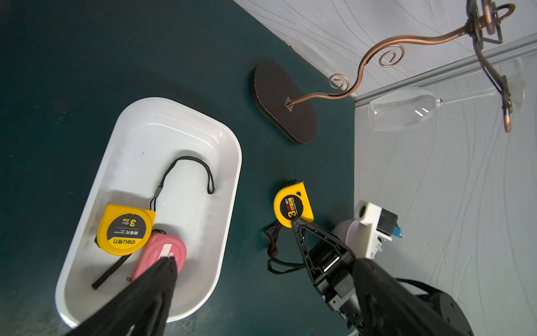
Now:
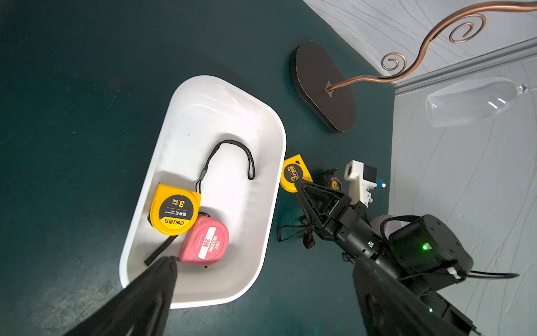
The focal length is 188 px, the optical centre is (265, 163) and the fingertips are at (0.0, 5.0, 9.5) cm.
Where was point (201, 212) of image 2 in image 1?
[156, 230]
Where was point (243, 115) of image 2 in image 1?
[201, 132]
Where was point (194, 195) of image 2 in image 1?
[147, 212]
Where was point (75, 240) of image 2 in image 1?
[11, 268]
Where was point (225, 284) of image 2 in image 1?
[181, 301]
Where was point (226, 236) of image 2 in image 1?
[183, 252]
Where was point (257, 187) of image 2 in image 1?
[216, 201]
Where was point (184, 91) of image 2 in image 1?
[133, 112]
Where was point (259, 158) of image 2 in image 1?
[218, 172]
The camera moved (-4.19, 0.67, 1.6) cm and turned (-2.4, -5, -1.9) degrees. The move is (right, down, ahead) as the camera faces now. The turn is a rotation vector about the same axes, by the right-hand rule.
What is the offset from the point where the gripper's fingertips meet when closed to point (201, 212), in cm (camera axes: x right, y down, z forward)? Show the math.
In image 1: (156, 230)
Lens distortion: small
Corrected for the turn = (156, 230) rotated by (2.4, 5, 1.9) degrees = (176, 215)
Parallax in x = 176 - 201 = -25 px
Pixels from centre = 176 - 265 = -89 px
Depth = (focal length * move right - pixels from centre * move ahead) / parallax = (188 * (-4.19) - (-89) * 1.6) / (-25) = (-787.72 - (-142.4)) / (-25) = -645.32 / (-25) = 25.8 cm
Right of the camera ~ -8.9 cm
Down from the camera ~ 6.3 cm
Offset = (right, down, depth) - fingertips = (-8.9, 6.3, 25.8) - (0.0, 5.0, 9.5) = (-8.9, 1.3, 16.3) cm
If I closed now, would that point be between the fingertips? no
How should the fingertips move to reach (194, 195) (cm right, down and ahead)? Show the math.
In image 1: (147, 212)
Lens distortion: small
Corrected for the turn = (147, 212) rotated by (2.4, 5, 1.9) degrees = (168, 198)
Parallax in x = 168 - 194 = -26 px
Pixels from centre = 168 - 265 = -97 px
Depth = (focal length * move right - pixels from centre * move ahead) / parallax = (188 * (-4.19) - (-97) * 1.6) / (-26) = (-787.72 - (-155.2)) / (-26) = -632.52 / (-26) = 24.3 cm
Right of the camera ~ -9.2 cm
Down from the camera ~ 3.8 cm
Offset = (right, down, depth) - fingertips = (-9.2, 3.8, 24.3) - (0.0, 5.0, 9.5) = (-9.2, -1.2, 14.8) cm
If I closed now, would that point be between the fingertips? no
